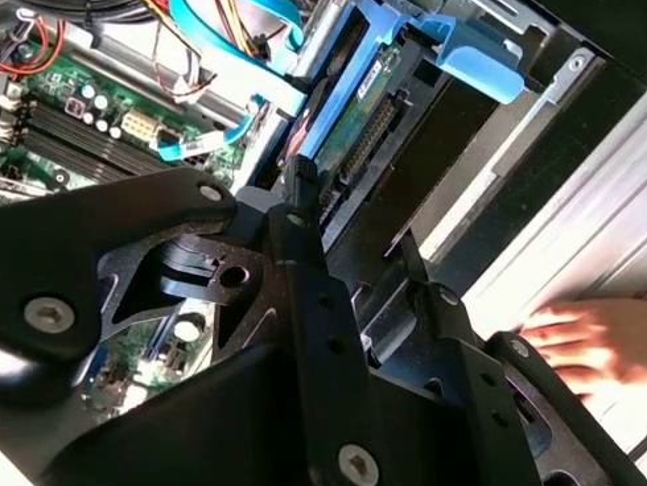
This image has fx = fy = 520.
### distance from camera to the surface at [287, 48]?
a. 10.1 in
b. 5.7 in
a

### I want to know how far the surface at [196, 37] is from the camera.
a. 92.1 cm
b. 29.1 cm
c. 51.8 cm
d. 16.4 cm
d

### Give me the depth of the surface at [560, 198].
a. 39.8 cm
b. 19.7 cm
a

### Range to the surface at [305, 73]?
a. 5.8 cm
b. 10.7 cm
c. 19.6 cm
c

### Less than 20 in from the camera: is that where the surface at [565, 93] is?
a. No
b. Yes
b

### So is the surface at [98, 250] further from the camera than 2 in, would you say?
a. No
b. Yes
b

